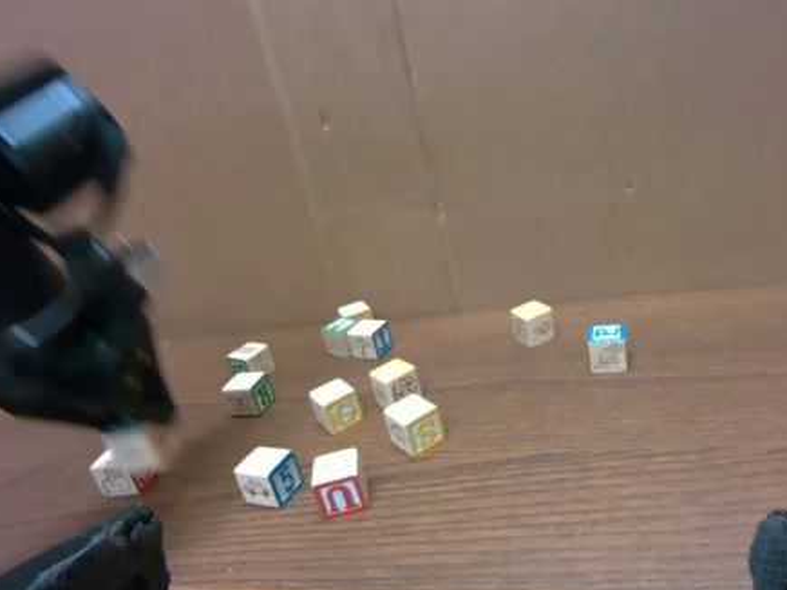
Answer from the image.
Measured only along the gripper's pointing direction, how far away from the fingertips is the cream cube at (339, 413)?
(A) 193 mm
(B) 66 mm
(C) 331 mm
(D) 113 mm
C
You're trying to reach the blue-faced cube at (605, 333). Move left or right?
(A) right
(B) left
A
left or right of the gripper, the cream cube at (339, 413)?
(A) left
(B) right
A
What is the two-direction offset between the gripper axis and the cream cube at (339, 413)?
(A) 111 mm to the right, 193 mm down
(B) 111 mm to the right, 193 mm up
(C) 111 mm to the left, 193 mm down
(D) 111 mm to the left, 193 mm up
C
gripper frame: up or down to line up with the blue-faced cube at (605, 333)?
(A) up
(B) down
B
